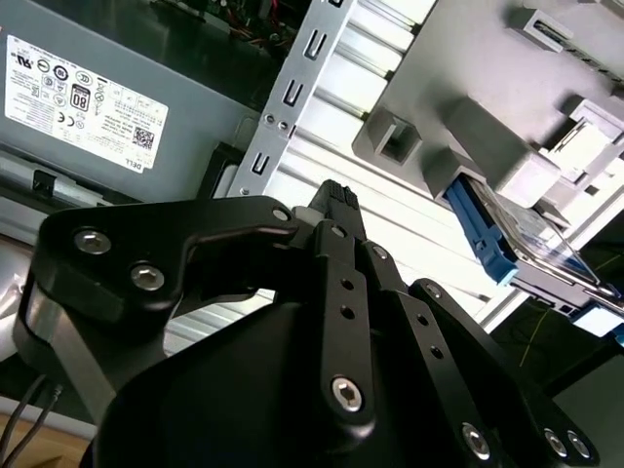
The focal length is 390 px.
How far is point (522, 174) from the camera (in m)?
0.214
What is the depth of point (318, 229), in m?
0.117
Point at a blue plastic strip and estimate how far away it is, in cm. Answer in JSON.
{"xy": [484, 236], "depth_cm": 26.0}
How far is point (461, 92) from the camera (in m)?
0.324
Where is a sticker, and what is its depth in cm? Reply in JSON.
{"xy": [55, 97], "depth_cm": 19.1}
